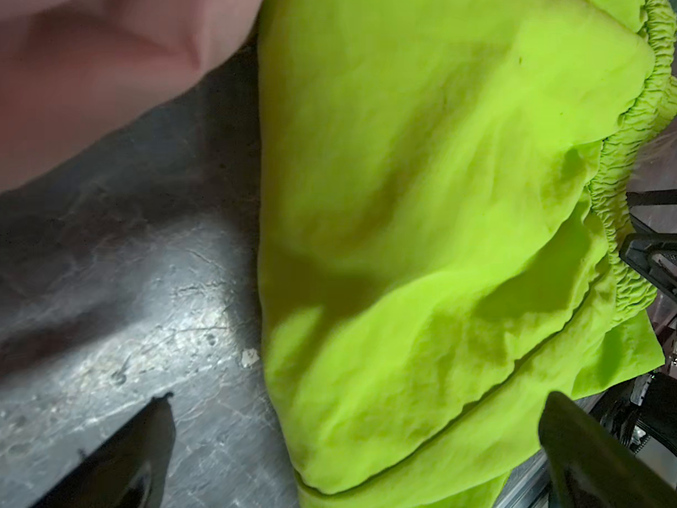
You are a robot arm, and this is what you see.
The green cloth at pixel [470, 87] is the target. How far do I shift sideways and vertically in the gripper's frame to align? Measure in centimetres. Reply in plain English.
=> Move 3.6 cm right and 6.6 cm up.
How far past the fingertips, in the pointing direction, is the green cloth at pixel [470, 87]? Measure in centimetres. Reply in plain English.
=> Still 5.6 cm.
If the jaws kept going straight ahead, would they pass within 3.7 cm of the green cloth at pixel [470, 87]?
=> no
